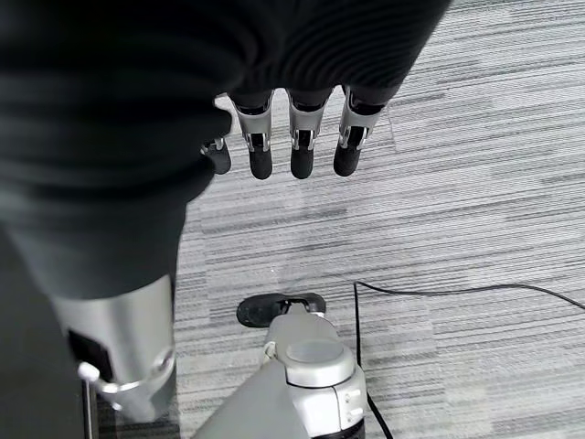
> Work out how far the surface at (391, 336) is from the surface at (370, 324). [millimeters]
46
> Please report the distance between the lens and the surface at (250, 294). [millimeters]
616
> How far away does the surface at (559, 272) sit from the point where this was shot, in millimeters?
576
> Find the distance between the surface at (370, 324) and the camera. [millimeters]
587
